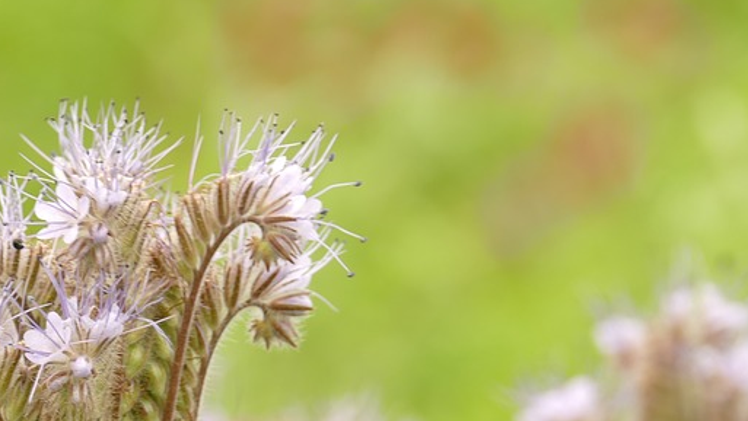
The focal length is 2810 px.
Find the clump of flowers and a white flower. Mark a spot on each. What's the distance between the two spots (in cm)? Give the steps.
Clump of flowers: at (96, 398), depth ~ 26.7 cm
White flower: at (276, 185), depth ~ 26.7 cm
Offset in the image plane ~ 2.6 cm
Depth offset = 26.7 - 26.7 = 0.0 cm
Distance = sqrt(offset in the image plane**2 + depth offset**2) = sqrt(2.6**2 + 0.0**2) = 2.6 cm
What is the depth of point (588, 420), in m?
0.381
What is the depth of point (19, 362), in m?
0.268
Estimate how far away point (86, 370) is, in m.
0.264
